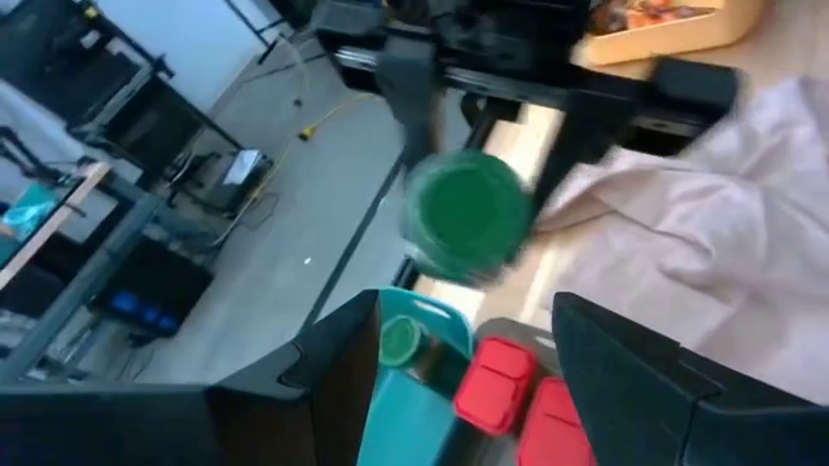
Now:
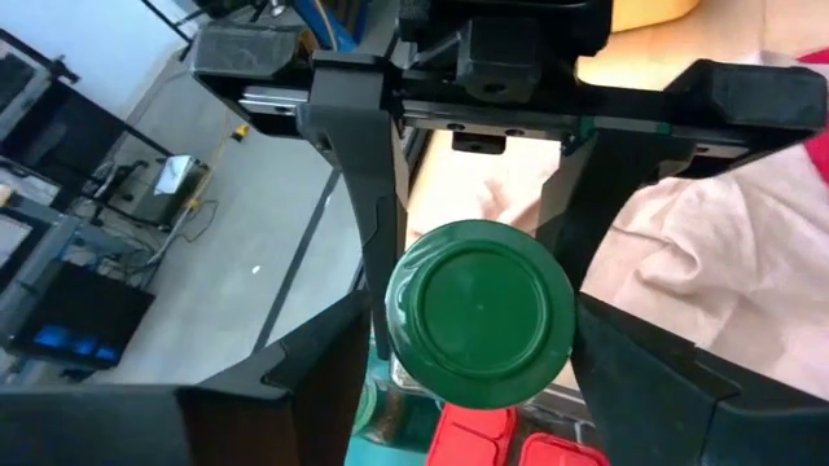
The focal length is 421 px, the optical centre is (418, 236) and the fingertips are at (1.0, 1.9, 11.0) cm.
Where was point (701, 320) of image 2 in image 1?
[712, 307]
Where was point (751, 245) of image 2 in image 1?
[765, 242]
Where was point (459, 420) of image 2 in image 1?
[486, 361]
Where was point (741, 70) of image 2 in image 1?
[686, 64]
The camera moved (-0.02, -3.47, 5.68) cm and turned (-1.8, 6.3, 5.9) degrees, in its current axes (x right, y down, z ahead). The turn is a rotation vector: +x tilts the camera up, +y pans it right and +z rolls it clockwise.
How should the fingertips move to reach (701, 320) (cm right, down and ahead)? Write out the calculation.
In image 1: (712, 307)
Lens distortion: small
With the camera's turn undone = (712, 307) rotated by (1.8, -6.3, -5.9) degrees = (652, 263)
Parallax in y = 263 - 320 = -57 px
Pixels from centre = 263 - 236 = 27 px
Depth = (focal length * move down - pixels from centre * move ahead) / parallax = (421 * (-3.47) - 27 * 5.68) / (-57) = (-1460.87 - 153.36) / (-57) = -1614.23 / (-57) = 28.3 cm
Right of the camera ~ 19.3 cm
Down from the camera ~ 5.7 cm
From the fingertips = (right, down, depth) - fingertips = (19.3, 5.7, 28.3) - (1.0, 1.9, 11.0) = (18.3, 3.8, 17.3) cm
Is that point where the fingertips would close? no
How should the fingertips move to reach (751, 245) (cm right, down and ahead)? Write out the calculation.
In image 1: (765, 242)
Lens distortion: small
With the camera's turn undone = (765, 242) rotated by (1.8, -6.3, -5.9) degrees = (692, 198)
Parallax in x = 692 - 751 = -59 px
Pixels from centre = 692 - 418 = 274 px
Depth = (focal length * move right - pixels from centre * move ahead) / parallax = (421 * (-0.02) - 274 * 5.68) / (-59) = (-8.42 - 1556.32) / (-59) = -1564.74 / (-59) = 26.5 cm
Right of the camera ~ 21.3 cm
Down from the camera ~ 0.5 cm
From the fingertips = (right, down, depth) - fingertips = (21.3, 0.5, 26.5) - (1.0, 1.9, 11.0) = (20.3, -1.4, 15.5) cm
Is that point where the fingertips would close? no
